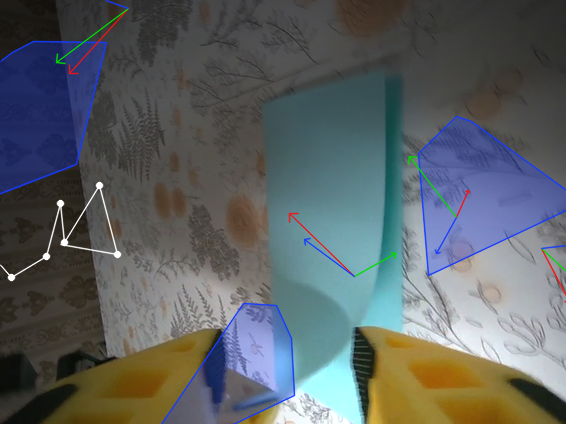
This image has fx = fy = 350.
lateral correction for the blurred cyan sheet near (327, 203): right by 24 millimetres
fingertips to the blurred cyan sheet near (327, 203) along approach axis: 112 millimetres
